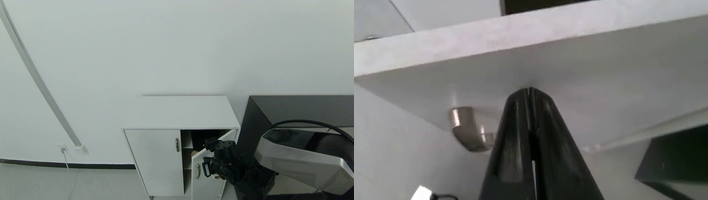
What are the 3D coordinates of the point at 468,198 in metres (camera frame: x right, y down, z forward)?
(-0.211, 0.330, 0.882)

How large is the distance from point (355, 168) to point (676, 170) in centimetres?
102.1

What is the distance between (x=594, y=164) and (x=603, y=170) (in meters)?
0.032

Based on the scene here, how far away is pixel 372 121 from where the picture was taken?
3.173 ft

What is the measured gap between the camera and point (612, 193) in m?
0.867

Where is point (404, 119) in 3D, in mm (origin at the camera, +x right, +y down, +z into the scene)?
(-466, 72, 961)

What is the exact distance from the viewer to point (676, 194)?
0.856 m

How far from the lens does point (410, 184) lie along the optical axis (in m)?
0.902

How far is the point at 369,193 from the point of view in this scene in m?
0.904

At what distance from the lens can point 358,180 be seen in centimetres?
91.7

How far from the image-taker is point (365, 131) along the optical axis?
3.151 feet

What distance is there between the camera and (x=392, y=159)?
92.7 centimetres

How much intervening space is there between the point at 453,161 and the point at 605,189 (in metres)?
0.513

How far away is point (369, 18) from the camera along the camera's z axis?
1086 mm

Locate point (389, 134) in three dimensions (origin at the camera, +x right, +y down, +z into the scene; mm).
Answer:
(-519, 126, 951)

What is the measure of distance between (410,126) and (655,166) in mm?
808
